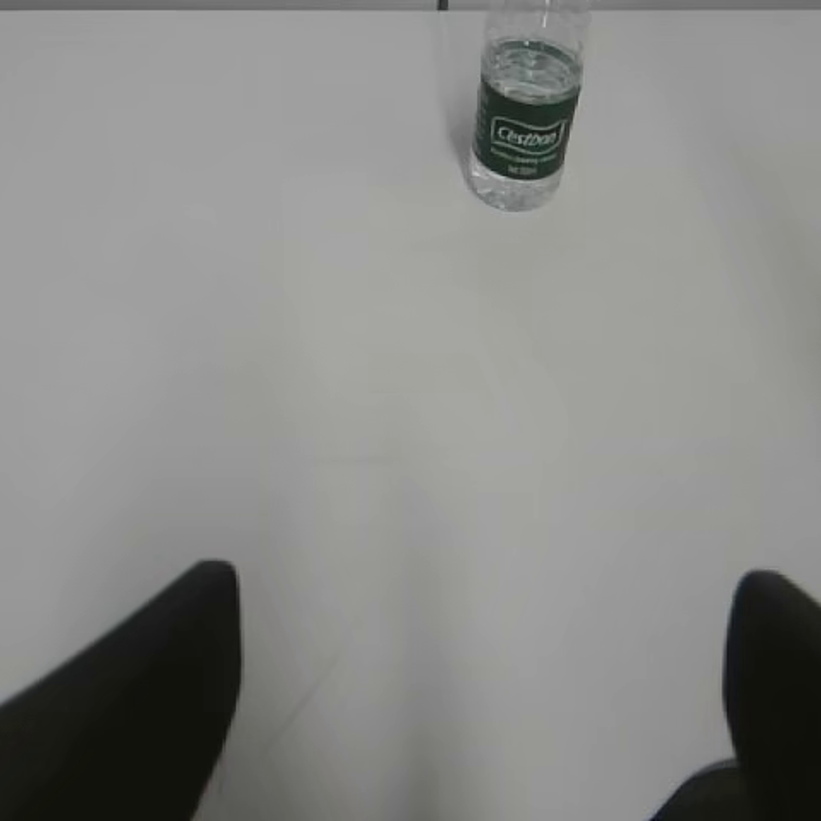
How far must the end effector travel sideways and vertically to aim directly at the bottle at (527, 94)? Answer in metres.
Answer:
right by 0.022, up by 0.054
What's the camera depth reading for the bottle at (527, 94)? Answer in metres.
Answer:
0.457
